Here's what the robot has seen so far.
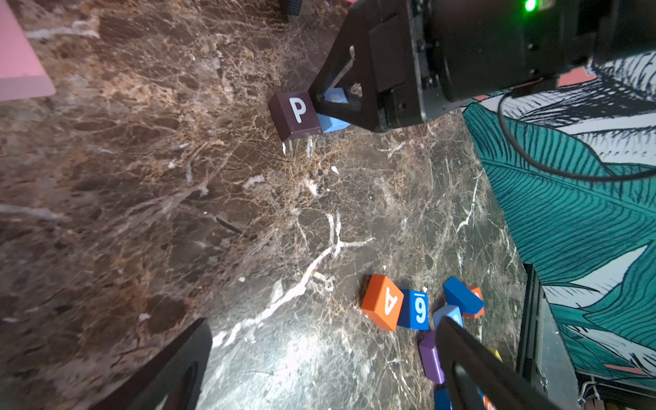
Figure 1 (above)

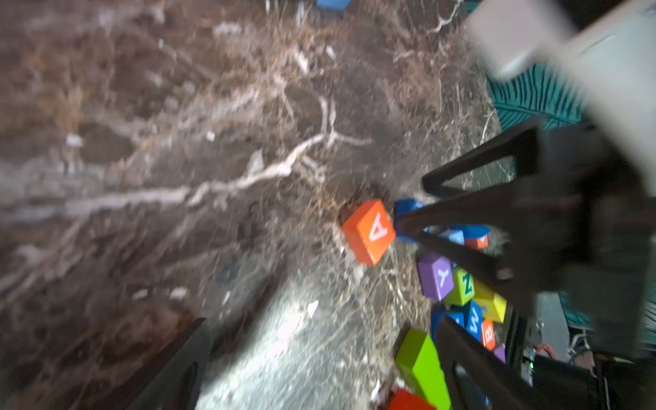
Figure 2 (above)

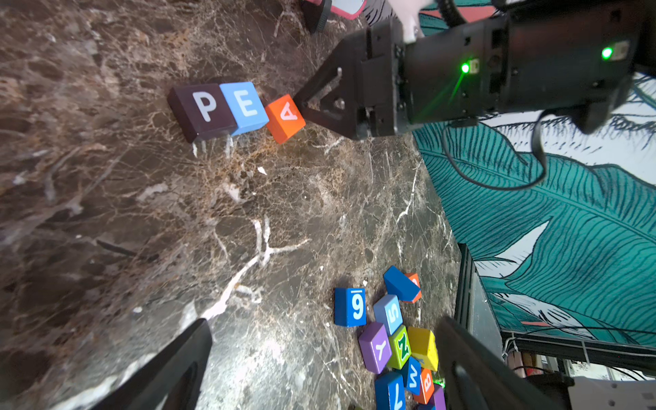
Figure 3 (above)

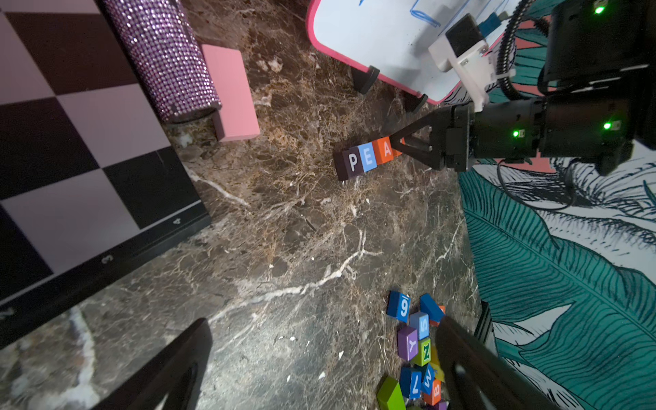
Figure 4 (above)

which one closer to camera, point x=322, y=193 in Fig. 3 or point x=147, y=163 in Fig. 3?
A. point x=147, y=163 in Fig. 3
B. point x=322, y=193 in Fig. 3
A
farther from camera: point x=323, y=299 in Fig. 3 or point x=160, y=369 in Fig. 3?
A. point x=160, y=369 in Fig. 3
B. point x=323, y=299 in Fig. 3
B
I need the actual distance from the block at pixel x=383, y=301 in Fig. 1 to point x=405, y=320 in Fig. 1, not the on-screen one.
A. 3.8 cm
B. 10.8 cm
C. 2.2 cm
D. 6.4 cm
A
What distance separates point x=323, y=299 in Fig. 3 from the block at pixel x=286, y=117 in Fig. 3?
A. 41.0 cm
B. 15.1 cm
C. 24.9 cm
B
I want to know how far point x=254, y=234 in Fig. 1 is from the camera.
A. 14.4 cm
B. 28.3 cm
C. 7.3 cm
A
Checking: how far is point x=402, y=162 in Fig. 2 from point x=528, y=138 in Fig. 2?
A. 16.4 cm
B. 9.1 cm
B
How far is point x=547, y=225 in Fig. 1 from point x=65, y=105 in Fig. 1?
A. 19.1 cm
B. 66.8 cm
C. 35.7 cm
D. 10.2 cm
B
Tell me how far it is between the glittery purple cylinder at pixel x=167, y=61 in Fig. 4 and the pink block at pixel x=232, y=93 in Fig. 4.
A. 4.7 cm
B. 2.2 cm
A
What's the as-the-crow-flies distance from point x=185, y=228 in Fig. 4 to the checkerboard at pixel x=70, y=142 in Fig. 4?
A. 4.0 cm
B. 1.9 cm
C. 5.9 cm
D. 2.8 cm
C
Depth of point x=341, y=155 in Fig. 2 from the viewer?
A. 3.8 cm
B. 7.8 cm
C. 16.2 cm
C
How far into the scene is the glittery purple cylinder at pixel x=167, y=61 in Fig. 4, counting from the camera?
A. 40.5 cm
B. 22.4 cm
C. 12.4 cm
C
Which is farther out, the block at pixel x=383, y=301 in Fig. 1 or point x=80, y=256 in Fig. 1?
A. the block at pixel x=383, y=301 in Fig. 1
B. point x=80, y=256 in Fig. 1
A
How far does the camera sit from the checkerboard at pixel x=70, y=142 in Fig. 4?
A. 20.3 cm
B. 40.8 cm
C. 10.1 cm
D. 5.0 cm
C
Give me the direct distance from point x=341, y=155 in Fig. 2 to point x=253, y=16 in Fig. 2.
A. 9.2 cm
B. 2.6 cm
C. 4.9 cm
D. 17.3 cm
A
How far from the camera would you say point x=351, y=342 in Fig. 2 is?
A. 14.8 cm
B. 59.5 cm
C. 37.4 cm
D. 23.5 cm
A
